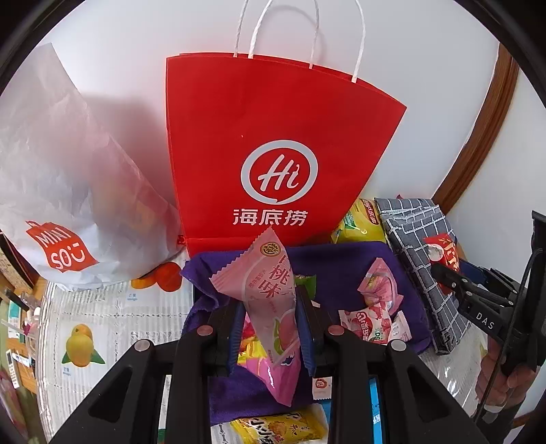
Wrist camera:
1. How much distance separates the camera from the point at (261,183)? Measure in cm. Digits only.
22.1
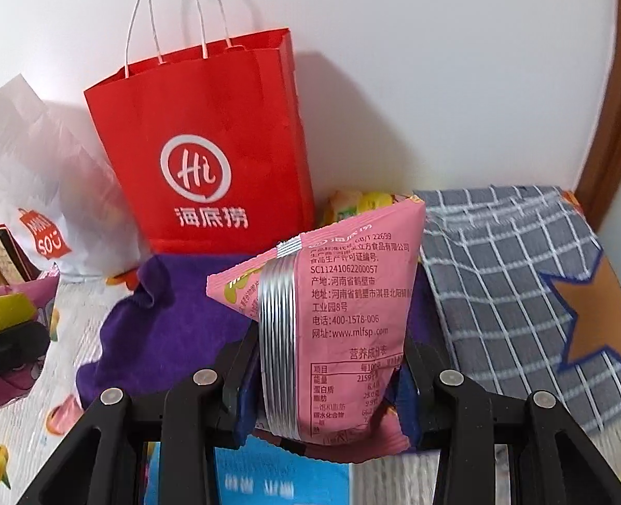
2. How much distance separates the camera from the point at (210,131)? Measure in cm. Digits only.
27.9
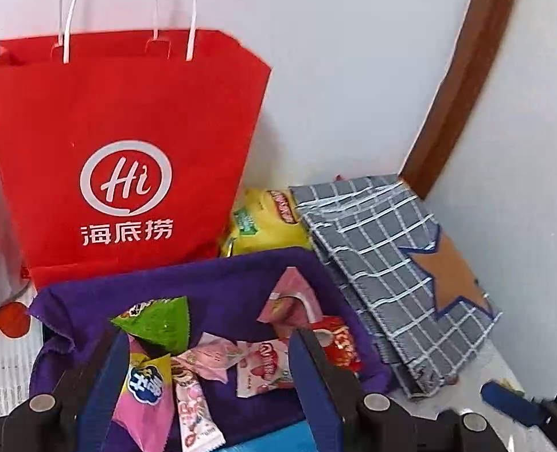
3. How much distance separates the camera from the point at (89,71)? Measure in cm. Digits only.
20.7
